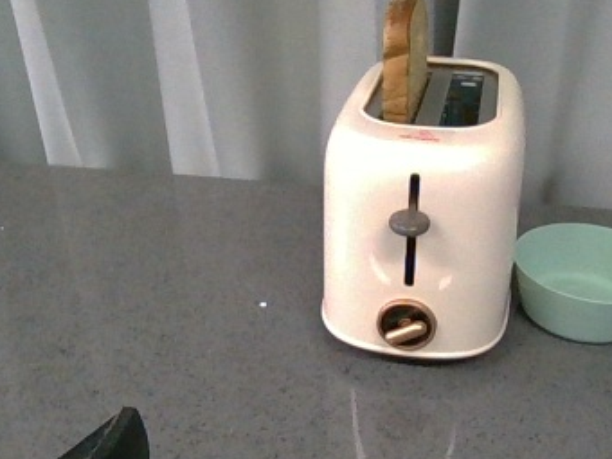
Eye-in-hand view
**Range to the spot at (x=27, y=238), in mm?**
696

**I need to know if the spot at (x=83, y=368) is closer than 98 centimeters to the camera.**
Yes

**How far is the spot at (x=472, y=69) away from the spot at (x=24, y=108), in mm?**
510

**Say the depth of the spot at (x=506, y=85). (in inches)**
21.3

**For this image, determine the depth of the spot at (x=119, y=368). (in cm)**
50.9

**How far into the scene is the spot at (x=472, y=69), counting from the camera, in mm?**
585

